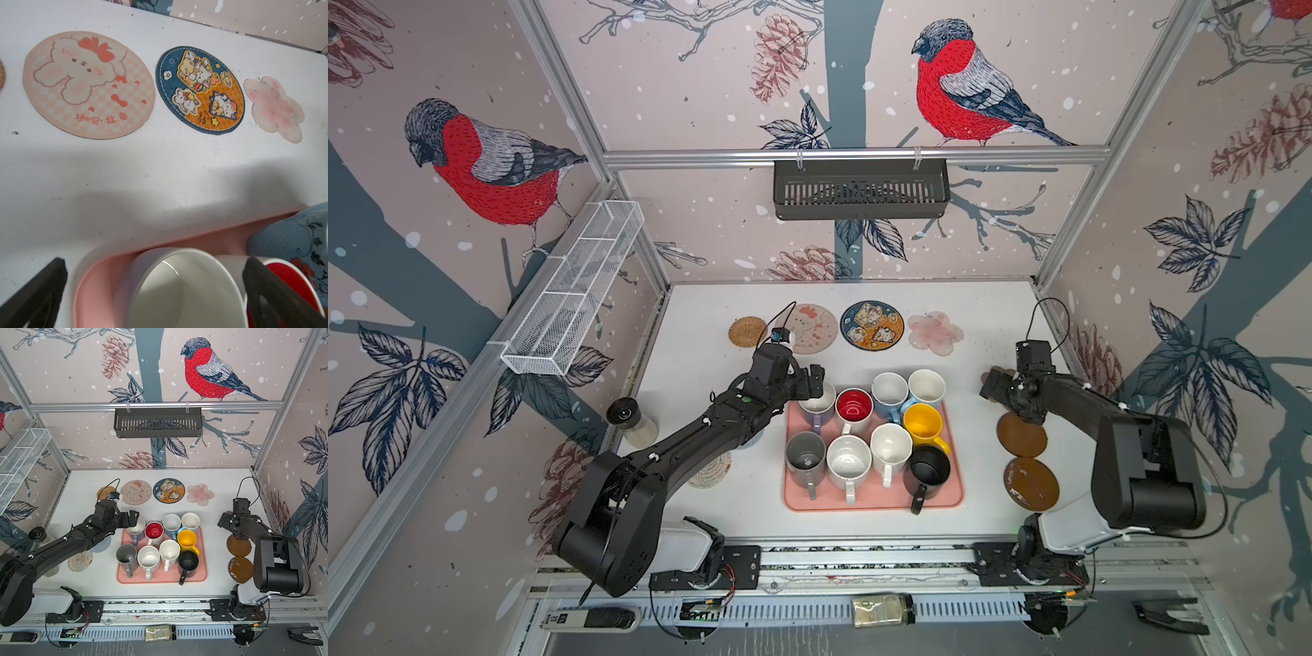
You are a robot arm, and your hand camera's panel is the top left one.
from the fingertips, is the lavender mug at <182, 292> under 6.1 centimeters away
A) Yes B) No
B)

